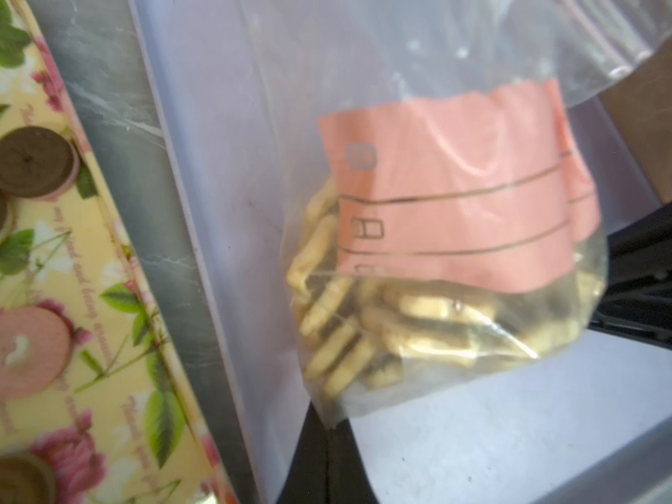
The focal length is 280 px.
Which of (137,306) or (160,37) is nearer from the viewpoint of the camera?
(137,306)

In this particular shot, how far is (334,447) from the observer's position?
70 millimetres

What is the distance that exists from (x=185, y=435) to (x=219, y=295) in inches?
2.03

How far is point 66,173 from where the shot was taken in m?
0.117

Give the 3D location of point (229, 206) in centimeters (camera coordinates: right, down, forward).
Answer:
(-5.0, -2.0, 13.0)

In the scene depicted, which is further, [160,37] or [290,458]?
[160,37]

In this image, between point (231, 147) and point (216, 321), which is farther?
point (231, 147)

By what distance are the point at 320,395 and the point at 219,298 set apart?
6.6 cm

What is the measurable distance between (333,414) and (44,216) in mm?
142

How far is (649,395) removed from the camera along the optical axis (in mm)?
140

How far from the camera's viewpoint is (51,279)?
0.372 ft

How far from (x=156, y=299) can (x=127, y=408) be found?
0.131 ft

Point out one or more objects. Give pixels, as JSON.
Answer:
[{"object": "cookies", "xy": [392, 331]}, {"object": "pink label", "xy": [449, 187]}]

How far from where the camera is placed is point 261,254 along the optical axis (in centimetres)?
12.8

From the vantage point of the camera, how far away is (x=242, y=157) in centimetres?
13.5

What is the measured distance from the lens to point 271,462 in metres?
0.111

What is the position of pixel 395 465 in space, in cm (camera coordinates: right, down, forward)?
(2.4, 8.3, 11.9)

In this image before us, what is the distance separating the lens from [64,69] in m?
0.136
